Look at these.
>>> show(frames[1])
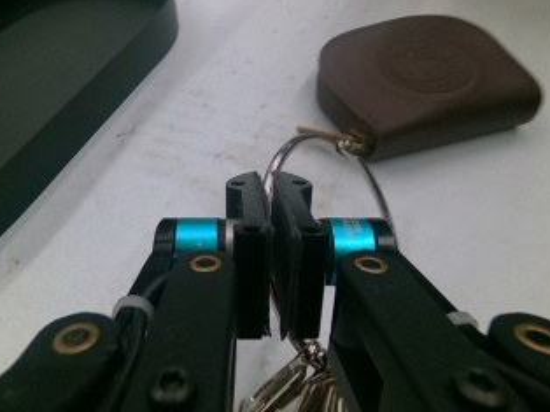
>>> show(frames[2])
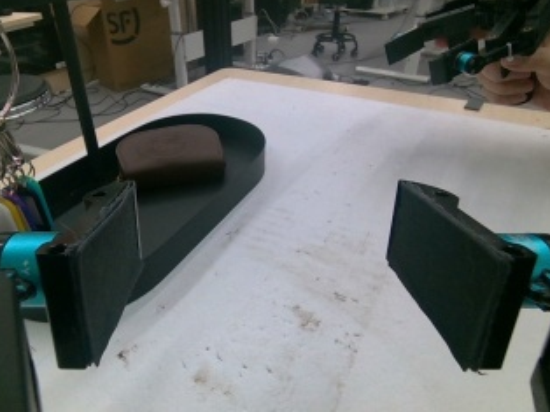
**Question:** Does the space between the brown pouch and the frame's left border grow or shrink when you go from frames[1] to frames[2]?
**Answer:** Shrink

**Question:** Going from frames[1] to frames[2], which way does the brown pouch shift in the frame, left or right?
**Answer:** Left

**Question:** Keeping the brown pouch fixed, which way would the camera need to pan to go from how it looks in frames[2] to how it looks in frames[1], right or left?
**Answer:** Left

